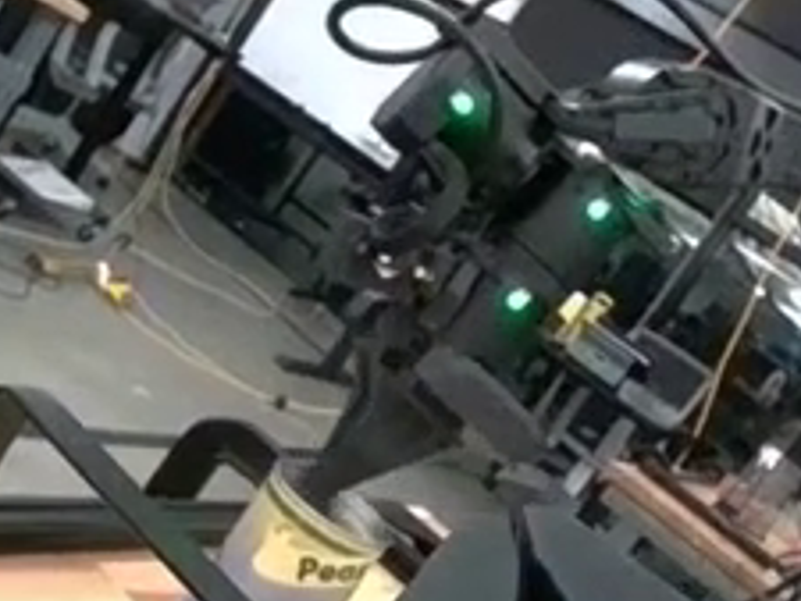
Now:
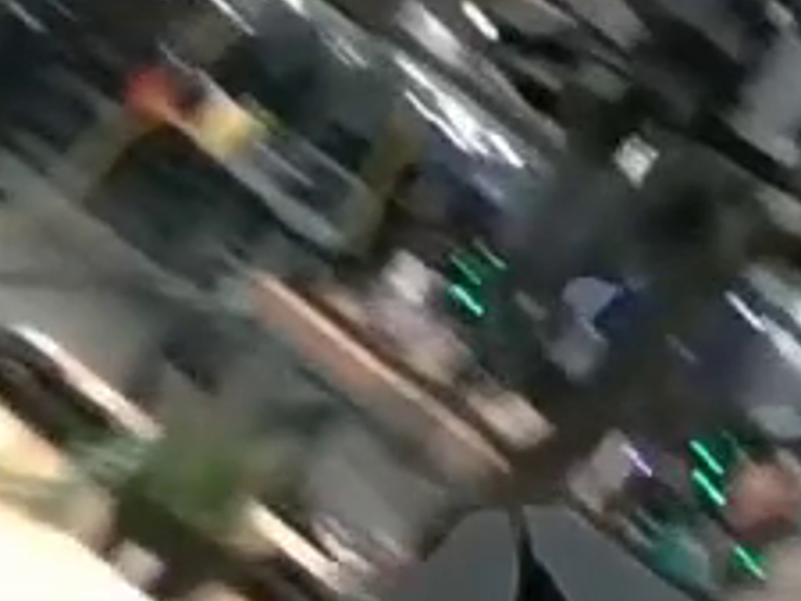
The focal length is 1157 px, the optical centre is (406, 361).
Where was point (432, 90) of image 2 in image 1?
[767, 269]
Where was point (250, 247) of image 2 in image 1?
[598, 435]
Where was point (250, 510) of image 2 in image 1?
out of view
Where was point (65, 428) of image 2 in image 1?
hidden
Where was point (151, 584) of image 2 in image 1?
out of view
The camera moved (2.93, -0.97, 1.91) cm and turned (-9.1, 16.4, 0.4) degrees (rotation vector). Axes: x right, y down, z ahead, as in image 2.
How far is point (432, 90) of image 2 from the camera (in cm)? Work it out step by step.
Same point in image 1: (767, 269)
Lens distortion: small
Without the rotation = (767, 269) rotated by (9.1, -16.4, -0.4) degrees = (427, 86)
Shift in x = 427 − 432 = -5 px, too small to triangulate
Estimated depth ≈ 402.9 cm
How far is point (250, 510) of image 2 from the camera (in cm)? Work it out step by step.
Same point in image 1: out of view, so can't triangulate
Estimated depth ≈ 68.9 cm
